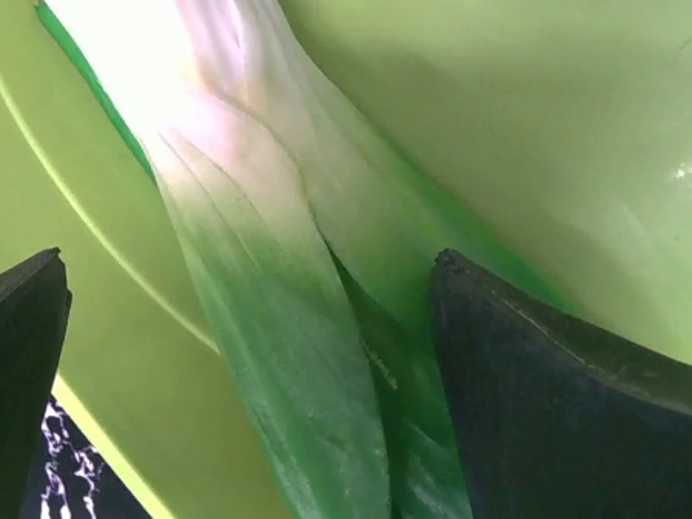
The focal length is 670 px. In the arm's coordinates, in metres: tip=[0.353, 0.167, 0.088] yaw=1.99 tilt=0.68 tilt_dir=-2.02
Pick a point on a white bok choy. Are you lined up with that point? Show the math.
White bok choy: pixel (315, 225)
Spot straight below the gripper: (256, 250)
Offset right in the image ≈ 0.010 m
Offset up in the image ≈ 0.005 m
Image right, in the arm's axes = (cos(yaw), sin(yaw)) = (cos(1.99), sin(1.99)) = (-0.407, 0.913)
Image up, in the arm's axes = (-sin(yaw), cos(yaw)) = (-0.913, -0.407)
Move = offset right × image right + offset up × image up = 0.010 × (-0.407, 0.913) + 0.005 × (-0.913, -0.407) = (-0.009, 0.007) m
Target = tip + move = (0.353, 0.167) + (-0.009, 0.007) = (0.344, 0.174) m
Distance to move = √((-0.009)² + 0.007²) = 0.011 m
Lined up (within 0.02 m)? 0.011 < 0.02, so yes
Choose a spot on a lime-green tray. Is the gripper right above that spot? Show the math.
Lime-green tray: pixel (620, 51)
Spot straight below the gripper: (256, 250)
Offset right in the image ≈ 0.068 m
Offset up in the image ≈ 0.041 m
Image right, in the arm's axes = (cos(yaw), sin(yaw)) = (cos(1.99), sin(1.99)) = (-0.407, 0.913)
Image up, in the arm's axes = (-sin(yaw), cos(yaw)) = (-0.913, -0.407)
Move = offset right × image right + offset up × image up = 0.068 × (-0.407, 0.913) + 0.041 × (-0.913, -0.407) = (-0.065, 0.045) m
Target = tip + move = (0.353, 0.167) + (-0.065, 0.045) = (0.288, 0.212) m
Distance to move = √((-0.065)² + 0.045²) = 0.079 m
Lined up (within 0.02 m)? 0.079 ≥ 0.02, so no
